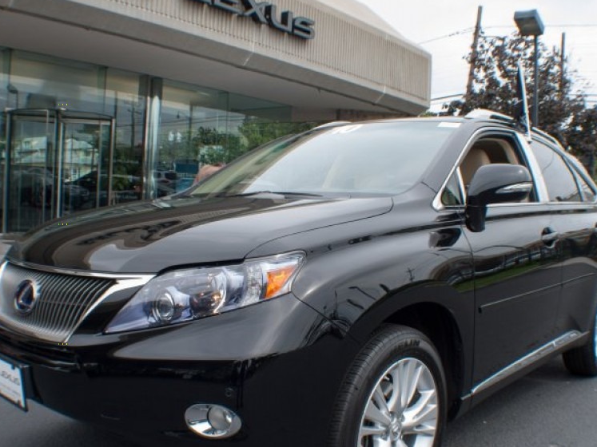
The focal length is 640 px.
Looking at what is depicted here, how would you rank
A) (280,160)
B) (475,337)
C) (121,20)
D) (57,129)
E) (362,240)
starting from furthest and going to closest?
(57,129) > (121,20) > (280,160) > (475,337) > (362,240)

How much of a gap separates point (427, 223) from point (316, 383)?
987 mm

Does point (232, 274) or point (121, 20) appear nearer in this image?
point (232, 274)

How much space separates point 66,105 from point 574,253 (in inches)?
467

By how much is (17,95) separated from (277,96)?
6.13 meters

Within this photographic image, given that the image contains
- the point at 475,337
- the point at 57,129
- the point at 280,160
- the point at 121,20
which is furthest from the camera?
the point at 57,129

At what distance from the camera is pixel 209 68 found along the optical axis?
43.0 ft

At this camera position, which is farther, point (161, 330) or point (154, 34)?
point (154, 34)

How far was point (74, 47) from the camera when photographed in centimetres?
1196

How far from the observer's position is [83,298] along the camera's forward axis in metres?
2.24

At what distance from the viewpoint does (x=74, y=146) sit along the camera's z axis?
44.6 ft

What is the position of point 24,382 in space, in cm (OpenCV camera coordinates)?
(-100, 58, 234)

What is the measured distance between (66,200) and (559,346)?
38.3 ft

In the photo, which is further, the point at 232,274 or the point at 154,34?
the point at 154,34

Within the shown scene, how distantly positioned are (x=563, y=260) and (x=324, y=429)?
2.26 metres

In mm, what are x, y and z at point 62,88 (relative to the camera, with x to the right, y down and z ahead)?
(-4830, -2769, 13372)

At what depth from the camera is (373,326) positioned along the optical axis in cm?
229

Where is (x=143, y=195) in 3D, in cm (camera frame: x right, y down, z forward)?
(-358, -65, 1494)

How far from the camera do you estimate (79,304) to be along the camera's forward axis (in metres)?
2.24

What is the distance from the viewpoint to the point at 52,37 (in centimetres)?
1129

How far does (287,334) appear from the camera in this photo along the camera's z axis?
204 centimetres

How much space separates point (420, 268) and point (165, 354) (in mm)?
1078

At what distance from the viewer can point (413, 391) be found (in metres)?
2.54
